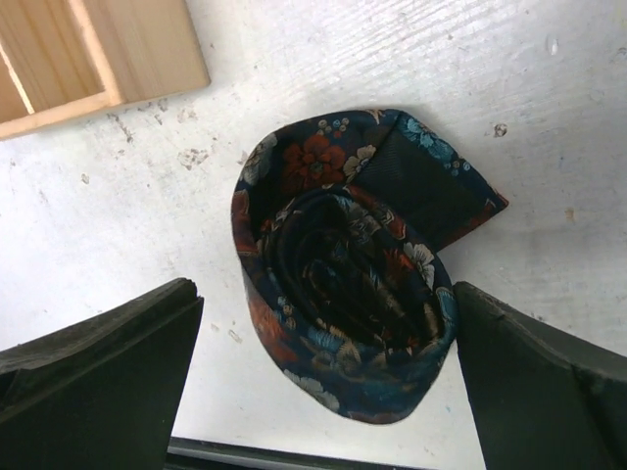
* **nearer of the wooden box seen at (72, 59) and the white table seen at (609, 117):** the white table
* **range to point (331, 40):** 174 millimeters
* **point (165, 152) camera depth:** 246 millimeters
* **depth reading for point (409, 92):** 168 millimeters
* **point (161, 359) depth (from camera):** 120 millimeters
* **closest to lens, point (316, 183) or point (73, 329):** point (73, 329)
